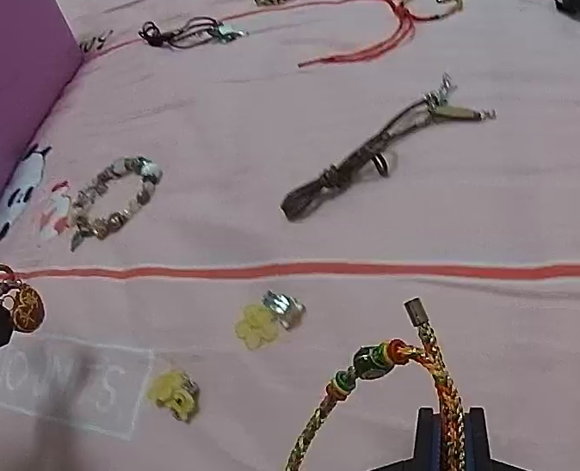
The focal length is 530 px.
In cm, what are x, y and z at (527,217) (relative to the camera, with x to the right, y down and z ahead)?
(9.9, -0.9, 20.7)

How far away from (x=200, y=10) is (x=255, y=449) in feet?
1.290

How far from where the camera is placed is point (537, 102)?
0.248m

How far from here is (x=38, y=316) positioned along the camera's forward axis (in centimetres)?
22.8

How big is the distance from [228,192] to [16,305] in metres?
0.127

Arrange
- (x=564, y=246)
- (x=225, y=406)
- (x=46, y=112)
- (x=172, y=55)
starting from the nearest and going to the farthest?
(x=564, y=246), (x=225, y=406), (x=172, y=55), (x=46, y=112)

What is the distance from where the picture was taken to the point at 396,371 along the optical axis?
0.190 metres

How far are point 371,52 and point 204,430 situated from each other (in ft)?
0.789

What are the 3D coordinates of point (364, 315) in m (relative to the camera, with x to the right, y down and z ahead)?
(0.030, 0.032, 0.210)

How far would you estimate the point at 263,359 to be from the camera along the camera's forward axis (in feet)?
0.719

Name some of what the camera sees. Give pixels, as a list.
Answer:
- yellow braided bracelet (316,449)

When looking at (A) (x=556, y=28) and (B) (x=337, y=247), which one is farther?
(A) (x=556, y=28)

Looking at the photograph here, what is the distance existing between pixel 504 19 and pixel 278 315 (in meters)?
0.238

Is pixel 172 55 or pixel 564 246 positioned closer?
pixel 564 246

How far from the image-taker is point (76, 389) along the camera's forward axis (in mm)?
258

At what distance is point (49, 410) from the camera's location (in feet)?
0.848

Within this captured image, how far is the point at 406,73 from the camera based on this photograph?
296 mm

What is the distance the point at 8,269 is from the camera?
345 mm
